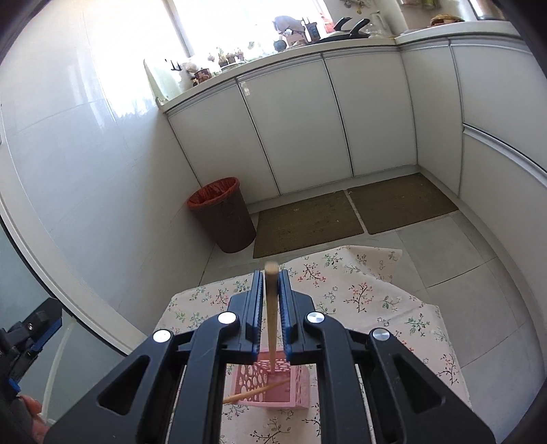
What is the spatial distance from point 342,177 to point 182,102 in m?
0.90

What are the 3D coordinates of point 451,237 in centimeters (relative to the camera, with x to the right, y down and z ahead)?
(70.4, 4.6, 59.6)

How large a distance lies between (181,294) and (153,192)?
0.47 meters

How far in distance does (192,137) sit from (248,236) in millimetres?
576

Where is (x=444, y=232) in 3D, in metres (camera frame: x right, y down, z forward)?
(0.698, 0.026, 0.630)

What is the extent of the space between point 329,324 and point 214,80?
39.97 inches

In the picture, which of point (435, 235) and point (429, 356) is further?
point (435, 235)

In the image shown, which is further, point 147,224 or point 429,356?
point 147,224

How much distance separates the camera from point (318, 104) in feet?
2.69

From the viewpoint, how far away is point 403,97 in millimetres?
726

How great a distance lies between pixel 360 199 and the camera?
99.1cm

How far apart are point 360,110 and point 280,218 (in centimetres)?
67.8

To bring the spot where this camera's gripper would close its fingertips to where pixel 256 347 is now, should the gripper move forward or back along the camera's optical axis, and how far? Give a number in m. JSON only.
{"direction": "back", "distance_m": 0.060}

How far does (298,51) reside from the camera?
66.7cm

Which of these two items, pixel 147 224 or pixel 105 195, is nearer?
pixel 105 195

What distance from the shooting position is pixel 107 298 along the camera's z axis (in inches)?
17.48

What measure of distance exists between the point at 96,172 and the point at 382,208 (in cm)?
114.2

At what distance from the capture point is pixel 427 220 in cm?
71.5

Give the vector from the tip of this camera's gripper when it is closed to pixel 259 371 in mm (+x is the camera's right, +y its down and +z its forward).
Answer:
(-16, 165, 114)

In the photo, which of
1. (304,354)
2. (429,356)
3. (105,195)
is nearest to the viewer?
(304,354)

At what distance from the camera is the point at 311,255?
17.22 inches

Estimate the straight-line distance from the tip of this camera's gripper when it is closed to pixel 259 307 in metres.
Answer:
0.04

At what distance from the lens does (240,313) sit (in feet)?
0.29

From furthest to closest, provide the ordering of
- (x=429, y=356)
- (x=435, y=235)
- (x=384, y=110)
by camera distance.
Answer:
1. (x=384, y=110)
2. (x=435, y=235)
3. (x=429, y=356)

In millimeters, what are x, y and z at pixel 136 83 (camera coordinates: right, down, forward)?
(-614, -656, 657)

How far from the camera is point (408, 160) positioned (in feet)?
3.05

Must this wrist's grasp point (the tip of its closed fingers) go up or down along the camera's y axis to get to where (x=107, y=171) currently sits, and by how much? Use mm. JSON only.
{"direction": "up", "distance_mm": 214}
